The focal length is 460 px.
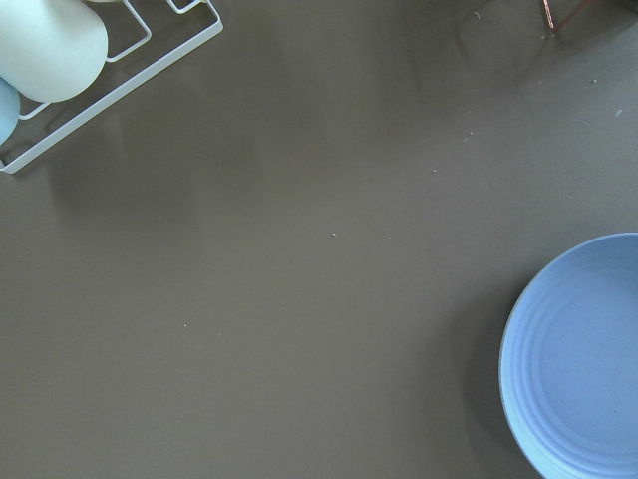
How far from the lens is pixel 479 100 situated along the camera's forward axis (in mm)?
402

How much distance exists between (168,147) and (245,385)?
0.698ft

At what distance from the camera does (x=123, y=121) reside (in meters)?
0.40

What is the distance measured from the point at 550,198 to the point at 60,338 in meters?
0.43

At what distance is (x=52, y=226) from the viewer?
394 mm

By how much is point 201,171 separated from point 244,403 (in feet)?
0.66

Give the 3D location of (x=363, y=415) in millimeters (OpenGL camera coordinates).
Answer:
(37, -145, -389)

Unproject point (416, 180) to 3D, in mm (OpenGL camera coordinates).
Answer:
(83, 53, -399)

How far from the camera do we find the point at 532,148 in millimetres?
401

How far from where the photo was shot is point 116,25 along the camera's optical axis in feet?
1.31

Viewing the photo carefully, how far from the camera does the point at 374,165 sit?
0.40 metres

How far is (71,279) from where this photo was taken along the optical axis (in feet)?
1.28

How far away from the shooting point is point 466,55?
1.325ft

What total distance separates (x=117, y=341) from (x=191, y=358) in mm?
64
